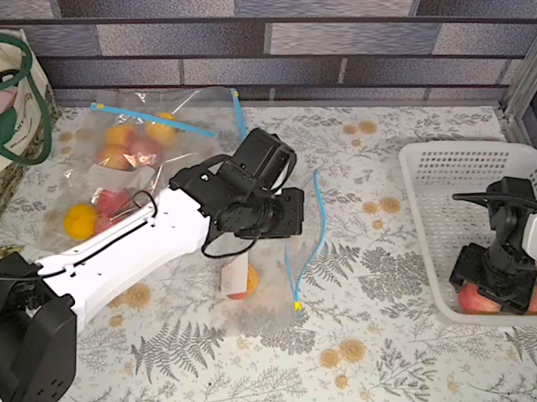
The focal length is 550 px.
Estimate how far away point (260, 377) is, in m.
0.862
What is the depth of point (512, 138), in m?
1.227
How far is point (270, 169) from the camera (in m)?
0.667
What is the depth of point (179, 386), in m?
0.854
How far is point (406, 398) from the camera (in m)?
0.842
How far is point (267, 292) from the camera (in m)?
0.920
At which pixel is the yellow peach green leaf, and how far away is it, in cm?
(160, 131), 110.1 cm
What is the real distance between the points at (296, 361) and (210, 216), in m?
0.417
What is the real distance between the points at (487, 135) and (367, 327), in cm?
53.9
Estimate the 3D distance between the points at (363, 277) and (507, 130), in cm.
53.9
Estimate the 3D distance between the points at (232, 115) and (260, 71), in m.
0.115
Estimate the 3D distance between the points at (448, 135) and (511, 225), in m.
0.517
